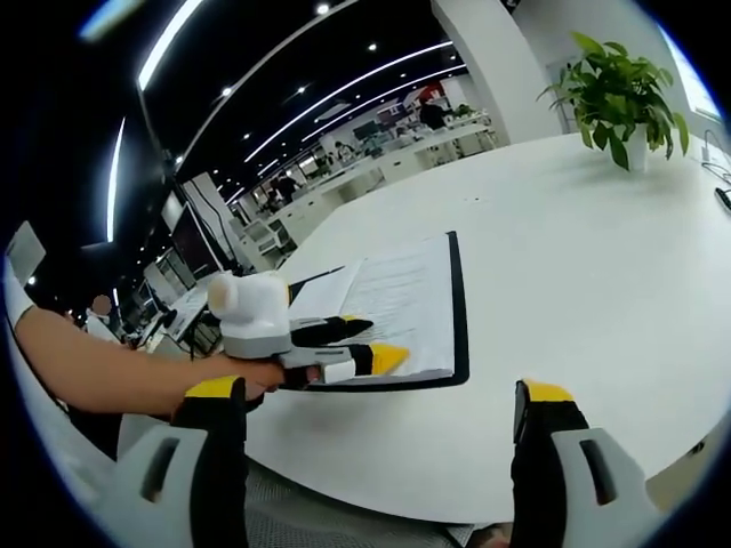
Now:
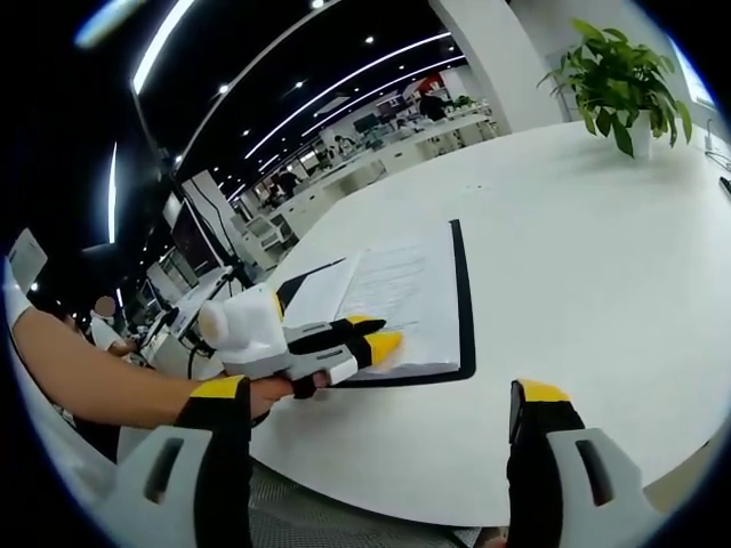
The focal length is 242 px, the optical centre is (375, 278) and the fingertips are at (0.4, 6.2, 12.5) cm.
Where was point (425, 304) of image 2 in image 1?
[422, 313]
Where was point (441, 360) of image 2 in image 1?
[436, 366]
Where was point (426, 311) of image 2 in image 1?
[423, 319]
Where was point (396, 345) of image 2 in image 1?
[394, 352]
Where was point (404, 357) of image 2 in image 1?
[401, 364]
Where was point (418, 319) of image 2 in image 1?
[415, 326]
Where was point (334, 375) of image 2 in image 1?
[328, 372]
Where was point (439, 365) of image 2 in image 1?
[434, 372]
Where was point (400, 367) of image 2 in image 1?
[396, 372]
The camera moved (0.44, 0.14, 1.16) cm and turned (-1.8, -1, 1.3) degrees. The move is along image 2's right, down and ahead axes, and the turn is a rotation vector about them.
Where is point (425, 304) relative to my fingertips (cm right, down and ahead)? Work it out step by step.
Same point in image 1: (422, 313)
Lens distortion: small
With the camera's turn undone = (422, 313) rotated by (1.8, 1, -1.3) degrees = (427, 304)
Disparity in x = 427 - 425 = 2 px, too small to triangulate
Estimated depth ≈ 28.9 cm
Right of the camera ≈ 6.2 cm
Down from the camera ≈ 3.2 cm
From the fingertips = (right, down, depth) - fingertips = (6.2, 3.2, 28.9) - (0.4, 6.2, 12.5) = (5.8, -3.0, 16.4) cm
Between the fingers? no
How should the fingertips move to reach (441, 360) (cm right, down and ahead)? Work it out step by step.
Same point in image 1: (436, 366)
Lens distortion: small
With the camera's turn undone = (436, 366) rotated by (1.8, 1, -1.3) degrees = (442, 356)
Disparity in y = 356 - 360 = -4 px, too small to triangulate
Estimated depth ≈ 21.2 cm
Right of the camera ≈ 6.2 cm
Down from the camera ≈ 7.7 cm
From the fingertips = (right, down, depth) - fingertips = (6.2, 7.7, 21.2) - (0.4, 6.2, 12.5) = (5.8, 1.5, 8.7) cm
Between the fingers? no
